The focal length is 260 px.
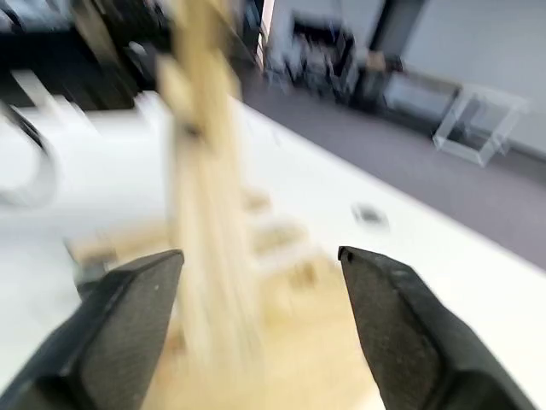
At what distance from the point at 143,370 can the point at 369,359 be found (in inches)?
2.57

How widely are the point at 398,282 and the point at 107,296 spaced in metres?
0.073

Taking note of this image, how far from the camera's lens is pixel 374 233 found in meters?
0.381

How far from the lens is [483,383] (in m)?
0.047

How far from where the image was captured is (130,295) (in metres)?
0.066

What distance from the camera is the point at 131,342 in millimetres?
66

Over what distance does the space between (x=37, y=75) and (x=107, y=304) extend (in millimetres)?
181

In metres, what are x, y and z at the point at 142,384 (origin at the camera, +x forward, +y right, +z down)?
(0.070, -0.035, 0.043)

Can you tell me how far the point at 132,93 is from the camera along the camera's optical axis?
0.174 meters

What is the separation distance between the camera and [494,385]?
0.046 metres

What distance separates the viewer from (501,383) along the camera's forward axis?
45 millimetres

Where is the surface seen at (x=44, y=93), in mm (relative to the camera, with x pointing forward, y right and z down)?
(162, -142, -83)

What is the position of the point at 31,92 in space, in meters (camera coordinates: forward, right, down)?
(0.160, -0.149, -0.083)

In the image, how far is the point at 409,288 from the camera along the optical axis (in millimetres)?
65

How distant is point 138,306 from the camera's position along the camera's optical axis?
7.0cm
